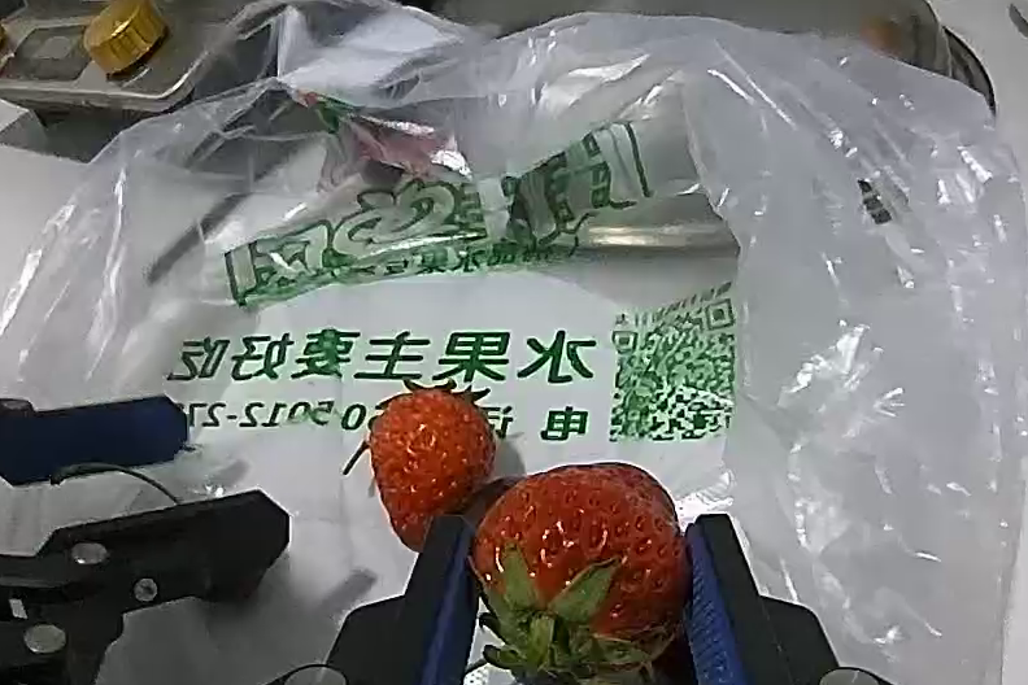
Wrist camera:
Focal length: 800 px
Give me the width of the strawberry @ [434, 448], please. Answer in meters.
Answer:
approximately 0.032 meters
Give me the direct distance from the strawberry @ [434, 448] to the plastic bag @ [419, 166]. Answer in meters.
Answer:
approximately 0.117 meters
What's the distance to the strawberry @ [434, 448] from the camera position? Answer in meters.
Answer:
approximately 0.186 meters
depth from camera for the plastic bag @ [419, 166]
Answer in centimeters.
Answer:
approximately 26.6 centimeters
